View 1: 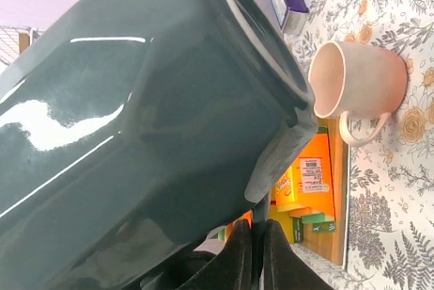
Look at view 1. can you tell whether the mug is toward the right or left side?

Right.

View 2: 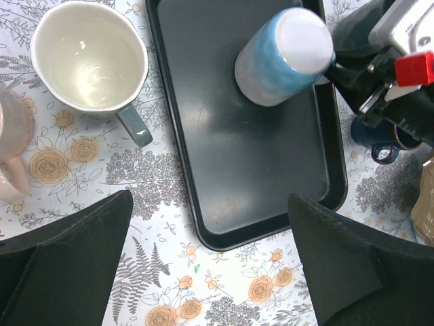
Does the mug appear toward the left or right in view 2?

Left.

